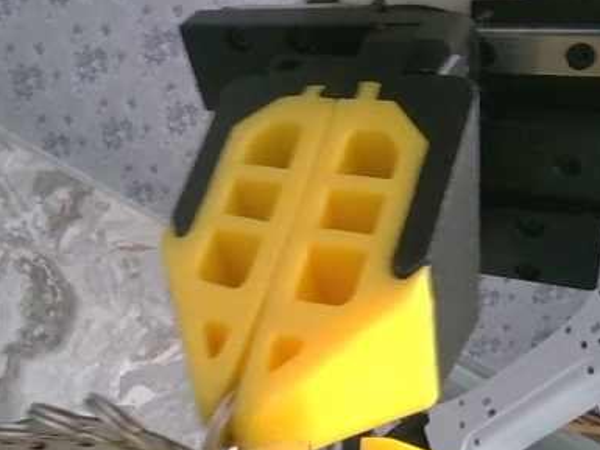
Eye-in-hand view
**Question:** Give the depth of the point at [268, 410] relative to the camera.
**Answer:** 3.7 in

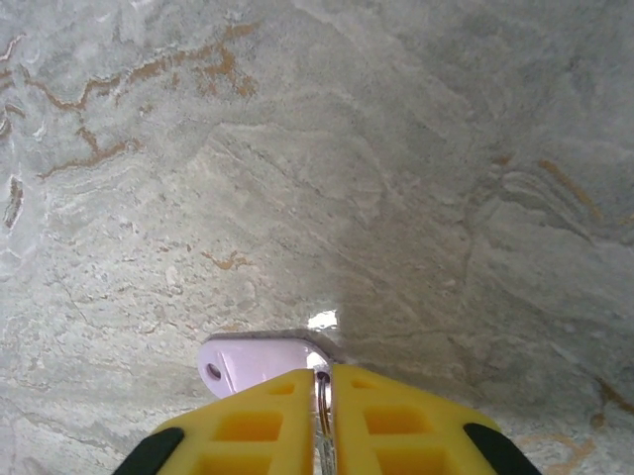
**Question:** Give the depth of the point at [161, 332] relative to the camera.
**Answer:** 5.0 in

